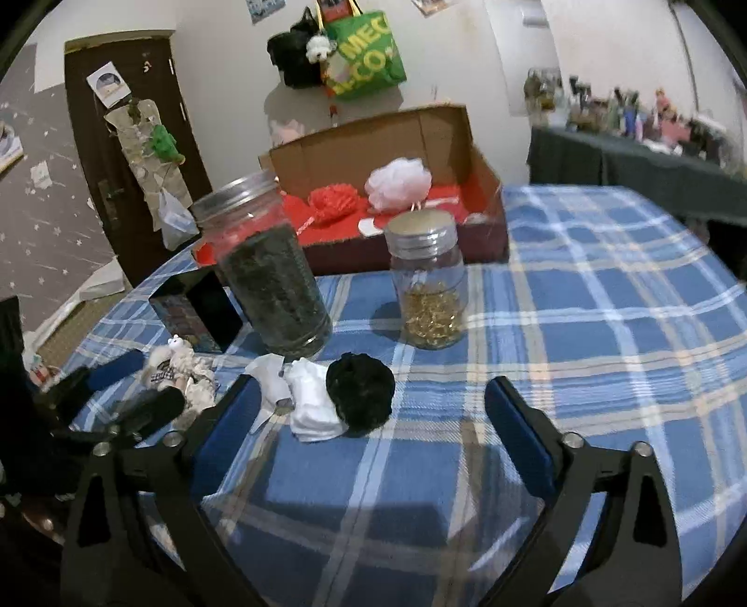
[request] How wide is the red pompom at column 329, row 199 where the fingers would close on it (centimeters)?
[reply] 5.2 cm, roughly.
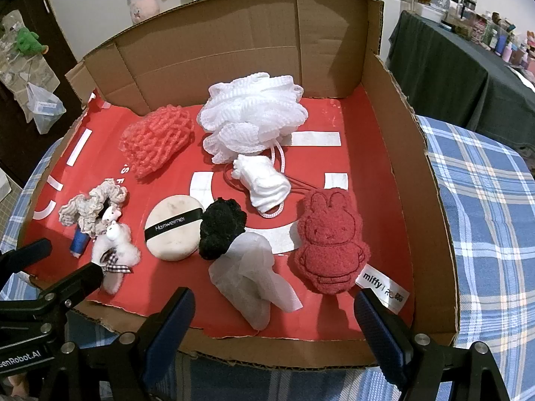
[request] How wide is the red bunny plush at column 327, row 241 where the fingers would close on it (centimeters)?
[reply] 4.5 cm, roughly.
